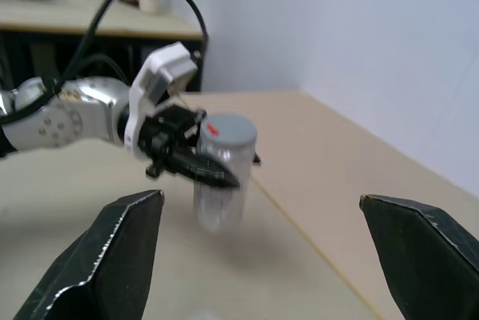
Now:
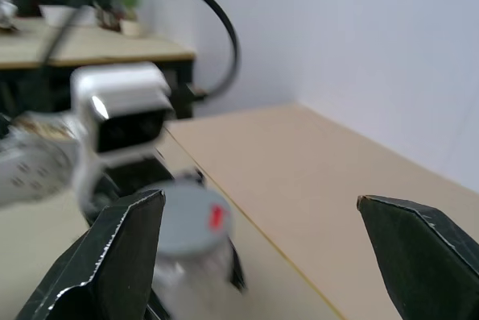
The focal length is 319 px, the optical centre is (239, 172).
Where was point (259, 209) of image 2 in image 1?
[259, 169]
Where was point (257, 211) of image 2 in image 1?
[257, 171]
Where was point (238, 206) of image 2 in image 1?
hidden
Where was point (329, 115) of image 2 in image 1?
[328, 103]
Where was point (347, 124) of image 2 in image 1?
[343, 112]
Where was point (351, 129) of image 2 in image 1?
[346, 116]
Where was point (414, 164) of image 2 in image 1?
[398, 150]
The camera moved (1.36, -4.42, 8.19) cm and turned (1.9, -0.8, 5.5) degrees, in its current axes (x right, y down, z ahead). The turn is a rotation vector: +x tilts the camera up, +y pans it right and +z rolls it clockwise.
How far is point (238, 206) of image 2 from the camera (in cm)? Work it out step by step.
Match in image 1: hidden, so can't triangulate
Depth by eye ≈ 46.9 cm
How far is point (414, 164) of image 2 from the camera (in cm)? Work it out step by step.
Match in image 1: (398, 150)
Lens distortion: small
Corrected for the turn = (398, 150) rotated by (-1.9, 0.8, -5.5) degrees = (401, 145)
Parallax in y = 145 − 164 = -19 px
Pixels from centre = 145 − 172 = -27 px
Depth = (focal length × move down − pixels from centre × move ahead) / parallax = (319 × (-4.42) − (-27) × 8.19) / (-19) = (-1409.98 − (-221.13)) / (-19) = -1188.85 / (-19) = 62.6 cm
